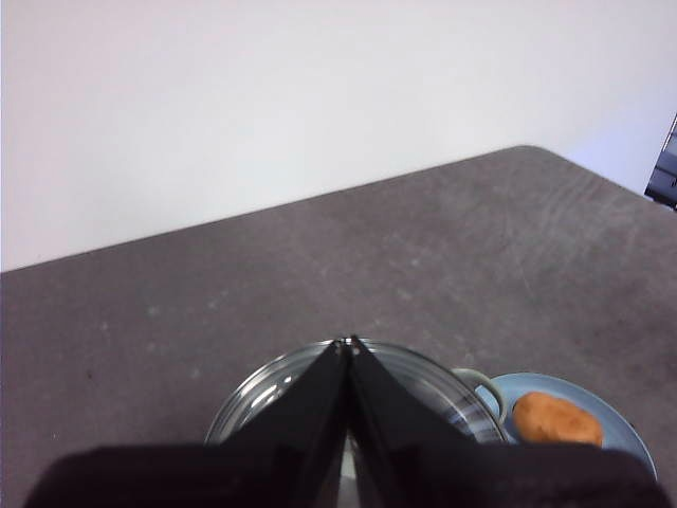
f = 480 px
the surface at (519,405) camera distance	53 cm
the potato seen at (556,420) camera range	50 cm
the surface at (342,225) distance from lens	89 cm
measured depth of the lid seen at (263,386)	43 cm
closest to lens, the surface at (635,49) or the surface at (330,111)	the surface at (330,111)
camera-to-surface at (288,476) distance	6 cm
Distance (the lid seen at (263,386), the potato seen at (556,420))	30 cm
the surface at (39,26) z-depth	61 cm
